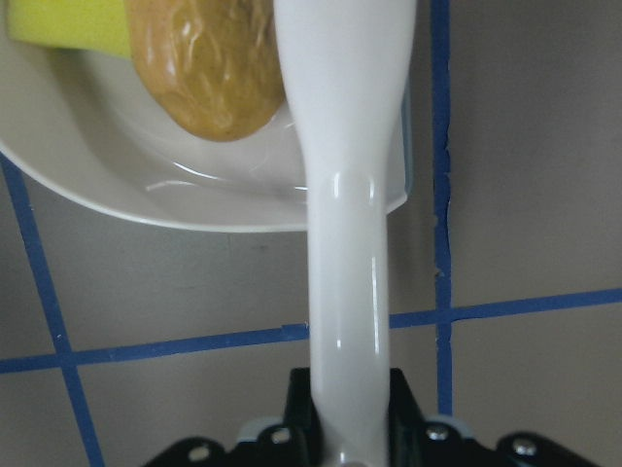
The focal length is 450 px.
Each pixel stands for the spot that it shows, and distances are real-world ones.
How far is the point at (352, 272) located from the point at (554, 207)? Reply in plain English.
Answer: The segment joining the point at (352, 272) and the point at (554, 207) has a length of 19.4cm.
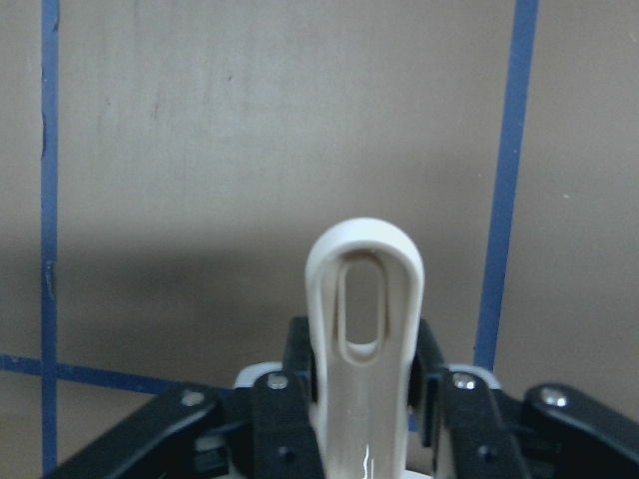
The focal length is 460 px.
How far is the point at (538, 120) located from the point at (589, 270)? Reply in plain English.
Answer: The segment joining the point at (538, 120) and the point at (589, 270) has a length of 7.5cm.
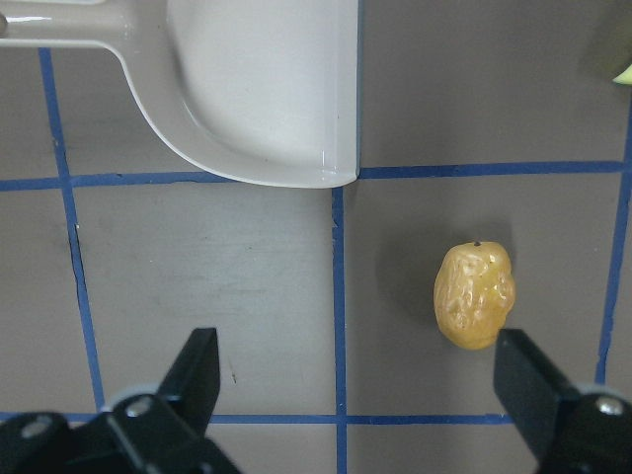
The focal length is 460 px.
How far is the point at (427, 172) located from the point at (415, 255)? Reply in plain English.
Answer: The segment joining the point at (427, 172) and the point at (415, 255) has a length of 7.7cm.
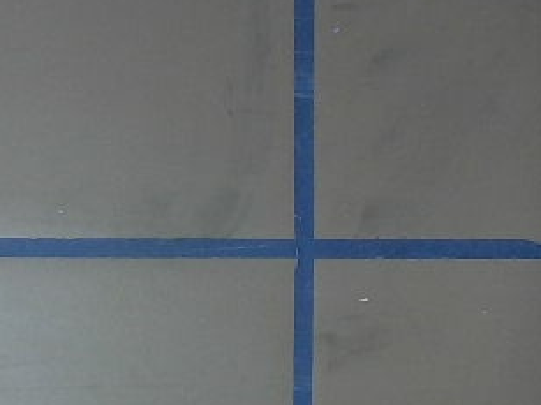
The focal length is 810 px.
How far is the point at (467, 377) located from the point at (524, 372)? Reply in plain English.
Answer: The segment joining the point at (467, 377) and the point at (524, 372) has a length of 3.0cm.
